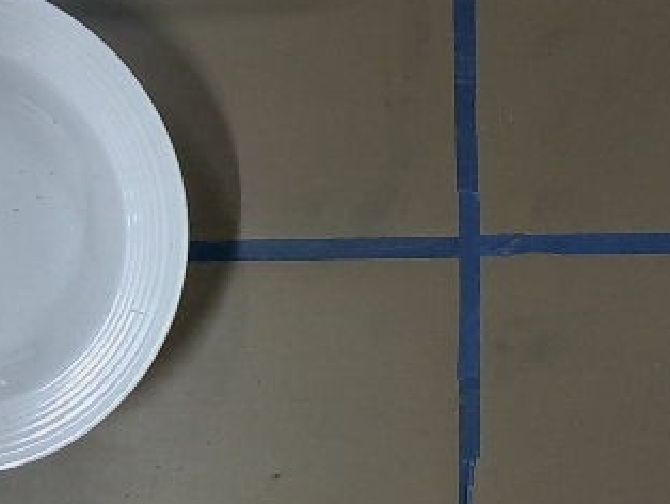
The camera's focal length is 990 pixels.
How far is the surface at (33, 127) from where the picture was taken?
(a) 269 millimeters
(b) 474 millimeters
(b) 474 millimeters

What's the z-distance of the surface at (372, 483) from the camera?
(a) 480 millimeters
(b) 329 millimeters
(a) 480 millimeters

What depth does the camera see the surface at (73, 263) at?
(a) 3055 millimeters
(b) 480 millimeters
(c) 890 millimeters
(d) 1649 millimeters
(b) 480 millimeters

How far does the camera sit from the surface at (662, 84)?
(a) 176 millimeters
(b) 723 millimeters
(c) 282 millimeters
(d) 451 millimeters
(d) 451 millimeters

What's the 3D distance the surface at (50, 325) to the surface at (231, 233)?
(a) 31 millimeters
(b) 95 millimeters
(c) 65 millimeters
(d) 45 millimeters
(b) 95 millimeters

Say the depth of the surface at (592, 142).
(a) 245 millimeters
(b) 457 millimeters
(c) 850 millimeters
(b) 457 millimeters

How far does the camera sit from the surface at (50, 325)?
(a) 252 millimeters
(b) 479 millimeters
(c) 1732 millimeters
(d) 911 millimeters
(b) 479 millimeters

